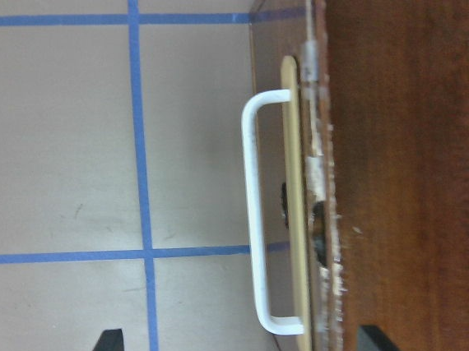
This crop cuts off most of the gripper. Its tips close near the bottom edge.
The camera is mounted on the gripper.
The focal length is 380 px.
Only counting the approach direction, the white handle located at (280, 325) is forward of the fingertip plane by 10cm.
For alignment with the white handle located at (280, 325), the direction of travel is right.
